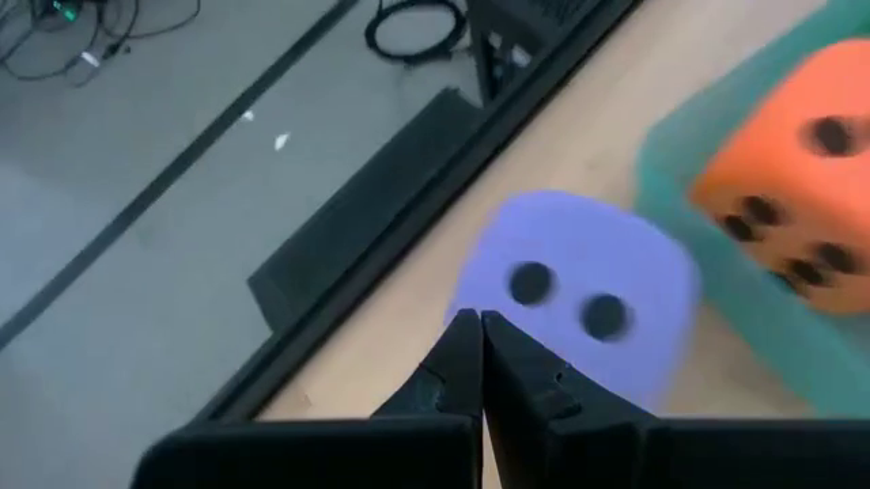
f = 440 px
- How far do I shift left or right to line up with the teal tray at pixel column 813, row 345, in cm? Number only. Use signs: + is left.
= -13.3
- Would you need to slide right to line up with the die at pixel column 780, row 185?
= yes
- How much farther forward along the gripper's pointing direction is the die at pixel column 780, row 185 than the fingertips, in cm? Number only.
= 6.3
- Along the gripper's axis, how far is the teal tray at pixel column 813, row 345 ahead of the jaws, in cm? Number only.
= 4.8
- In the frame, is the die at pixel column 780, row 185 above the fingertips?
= yes
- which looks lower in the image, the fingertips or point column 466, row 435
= point column 466, row 435
